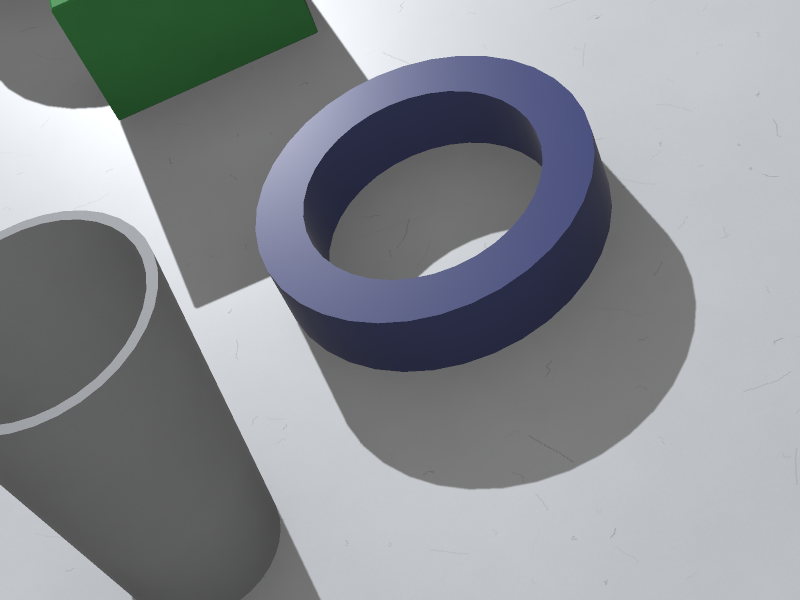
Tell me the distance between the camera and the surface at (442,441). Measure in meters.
0.479 metres
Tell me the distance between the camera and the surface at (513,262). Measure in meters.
0.481 metres
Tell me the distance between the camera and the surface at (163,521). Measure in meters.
0.426 metres
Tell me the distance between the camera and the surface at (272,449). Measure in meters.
0.497 metres
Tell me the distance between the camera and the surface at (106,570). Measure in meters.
0.449 metres
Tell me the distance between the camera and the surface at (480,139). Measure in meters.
0.548 metres
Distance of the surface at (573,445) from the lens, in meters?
0.465 metres
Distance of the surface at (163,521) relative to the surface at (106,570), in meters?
0.033 metres
